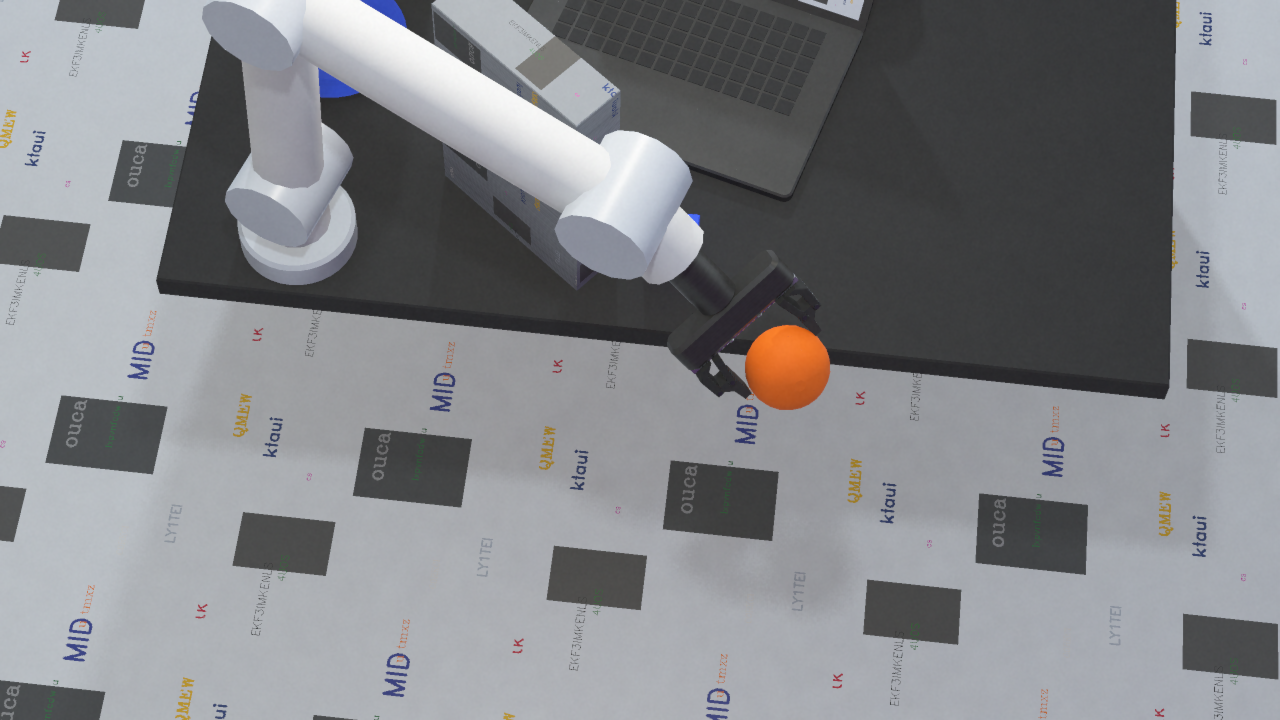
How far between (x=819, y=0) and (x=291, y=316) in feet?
3.231

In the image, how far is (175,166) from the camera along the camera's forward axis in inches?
142.36

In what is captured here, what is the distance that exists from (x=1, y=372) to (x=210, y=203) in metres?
0.848

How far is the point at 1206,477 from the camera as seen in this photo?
3.424 meters

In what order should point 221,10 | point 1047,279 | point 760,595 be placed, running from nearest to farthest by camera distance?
point 221,10 < point 1047,279 < point 760,595

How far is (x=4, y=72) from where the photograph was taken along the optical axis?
12.082 feet

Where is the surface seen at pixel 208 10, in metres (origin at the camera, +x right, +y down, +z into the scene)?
(-0.366, -0.297, 2.315)

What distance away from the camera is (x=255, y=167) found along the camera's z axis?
2.564 metres

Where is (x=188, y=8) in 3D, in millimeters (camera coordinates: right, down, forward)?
(-619, -482, 3739)

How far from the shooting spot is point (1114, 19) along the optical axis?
2855mm

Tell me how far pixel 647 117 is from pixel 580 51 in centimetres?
10.6

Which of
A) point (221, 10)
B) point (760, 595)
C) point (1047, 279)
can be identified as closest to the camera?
point (221, 10)

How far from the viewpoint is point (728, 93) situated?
278.5cm

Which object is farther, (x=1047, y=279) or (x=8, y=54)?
(x=8, y=54)

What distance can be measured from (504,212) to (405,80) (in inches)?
15.20

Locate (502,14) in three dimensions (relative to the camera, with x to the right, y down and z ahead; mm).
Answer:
(-125, -315, 2485)

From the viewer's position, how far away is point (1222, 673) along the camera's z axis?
3.297 metres

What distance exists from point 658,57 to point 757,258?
1.410 ft

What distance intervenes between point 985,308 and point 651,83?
0.416m

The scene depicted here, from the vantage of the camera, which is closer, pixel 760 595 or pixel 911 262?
pixel 911 262

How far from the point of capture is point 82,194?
11.786ft

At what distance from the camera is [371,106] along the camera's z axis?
9.137 ft
